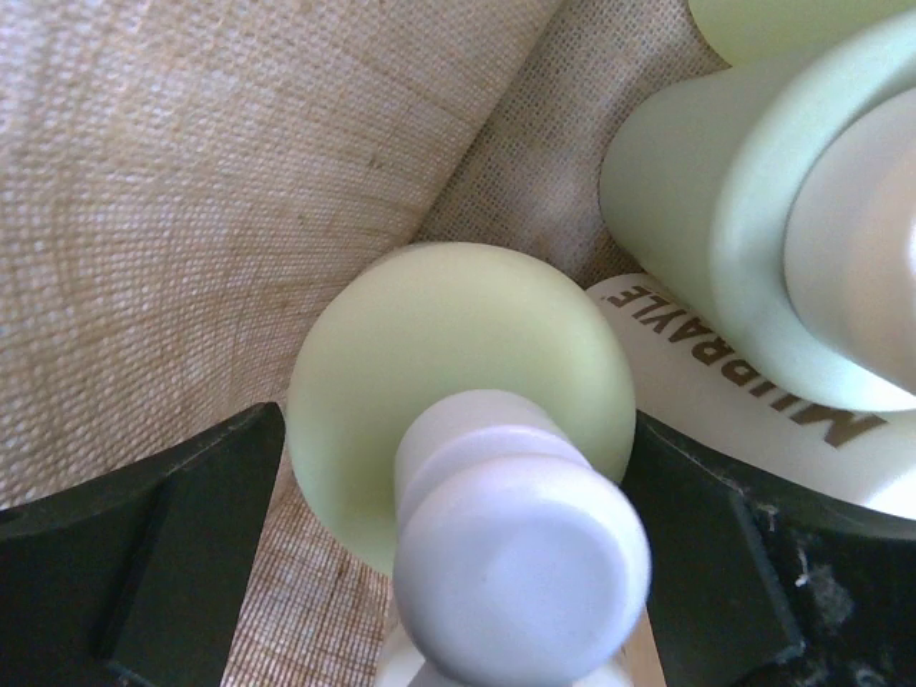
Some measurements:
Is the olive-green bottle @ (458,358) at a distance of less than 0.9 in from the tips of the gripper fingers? No
